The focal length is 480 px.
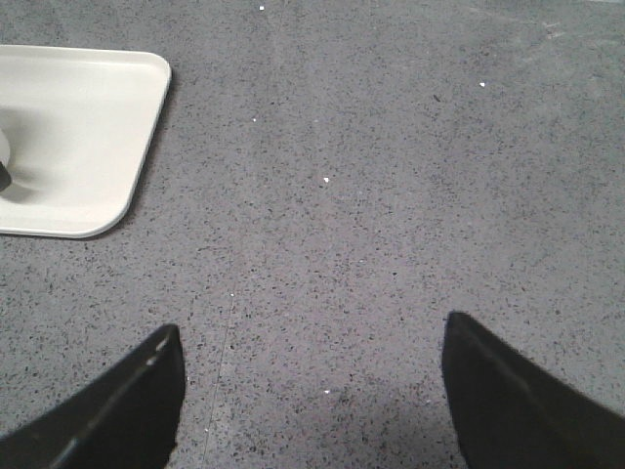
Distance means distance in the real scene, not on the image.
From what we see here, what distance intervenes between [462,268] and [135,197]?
27.0 centimetres

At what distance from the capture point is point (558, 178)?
1.384 feet

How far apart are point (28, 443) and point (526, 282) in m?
0.358

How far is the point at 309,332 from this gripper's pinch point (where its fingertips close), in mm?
227

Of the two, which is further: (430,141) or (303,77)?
(303,77)

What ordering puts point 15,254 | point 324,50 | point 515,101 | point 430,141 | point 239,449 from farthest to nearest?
point 324,50 > point 515,101 > point 430,141 > point 15,254 > point 239,449

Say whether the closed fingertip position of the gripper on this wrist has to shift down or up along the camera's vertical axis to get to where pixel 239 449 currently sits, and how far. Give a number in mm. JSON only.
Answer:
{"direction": "down", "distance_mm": 107}

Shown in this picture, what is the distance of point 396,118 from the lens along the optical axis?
0.461 m

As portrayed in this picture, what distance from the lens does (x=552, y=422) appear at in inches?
2.74

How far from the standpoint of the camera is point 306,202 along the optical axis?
40.3 cm

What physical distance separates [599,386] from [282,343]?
0.696 ft

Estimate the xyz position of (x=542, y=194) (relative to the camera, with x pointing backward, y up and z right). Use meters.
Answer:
(-0.412, 0.024, 0.198)

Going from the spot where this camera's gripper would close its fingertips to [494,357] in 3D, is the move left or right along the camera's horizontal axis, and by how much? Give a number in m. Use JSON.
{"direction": "right", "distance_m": 0.032}

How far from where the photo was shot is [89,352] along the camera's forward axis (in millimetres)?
328

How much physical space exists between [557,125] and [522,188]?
91mm

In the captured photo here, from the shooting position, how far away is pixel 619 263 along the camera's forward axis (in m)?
0.375

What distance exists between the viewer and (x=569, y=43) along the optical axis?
53.2 cm

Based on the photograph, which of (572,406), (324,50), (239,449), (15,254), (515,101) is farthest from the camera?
(324,50)

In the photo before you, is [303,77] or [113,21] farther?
[113,21]

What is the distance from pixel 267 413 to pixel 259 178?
19.4 centimetres

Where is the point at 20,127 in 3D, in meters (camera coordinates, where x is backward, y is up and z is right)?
(-0.443, 0.087, -0.264)

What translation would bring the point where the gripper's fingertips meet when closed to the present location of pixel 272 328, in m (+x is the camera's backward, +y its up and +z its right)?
(-0.223, -0.043, -0.029)

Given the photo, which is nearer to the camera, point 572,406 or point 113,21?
point 572,406

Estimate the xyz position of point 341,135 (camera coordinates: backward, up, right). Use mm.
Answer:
(-447, 82, 29)

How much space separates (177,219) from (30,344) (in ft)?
0.437

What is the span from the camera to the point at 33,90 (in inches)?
18.53

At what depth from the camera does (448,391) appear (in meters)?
0.112
